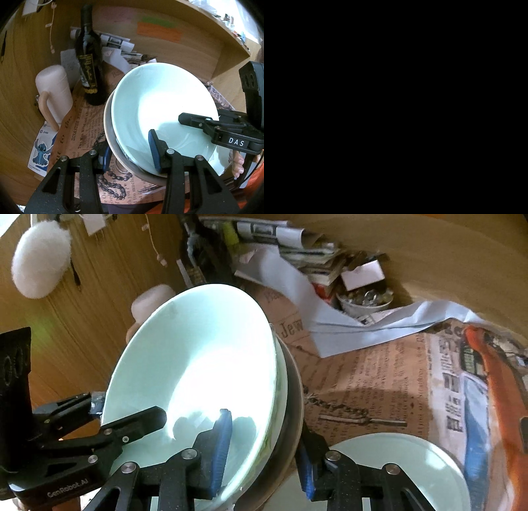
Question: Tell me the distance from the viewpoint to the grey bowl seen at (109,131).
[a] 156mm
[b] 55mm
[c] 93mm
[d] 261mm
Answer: c

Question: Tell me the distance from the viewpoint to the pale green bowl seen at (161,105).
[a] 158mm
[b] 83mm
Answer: a

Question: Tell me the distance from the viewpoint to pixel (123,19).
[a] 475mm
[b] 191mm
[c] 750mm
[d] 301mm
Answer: d

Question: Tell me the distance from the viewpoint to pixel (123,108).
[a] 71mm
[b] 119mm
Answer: b

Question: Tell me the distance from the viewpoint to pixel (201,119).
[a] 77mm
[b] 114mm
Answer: b

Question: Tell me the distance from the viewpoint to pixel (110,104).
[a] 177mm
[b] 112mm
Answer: b

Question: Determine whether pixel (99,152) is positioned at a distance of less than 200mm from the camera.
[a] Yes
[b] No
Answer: a

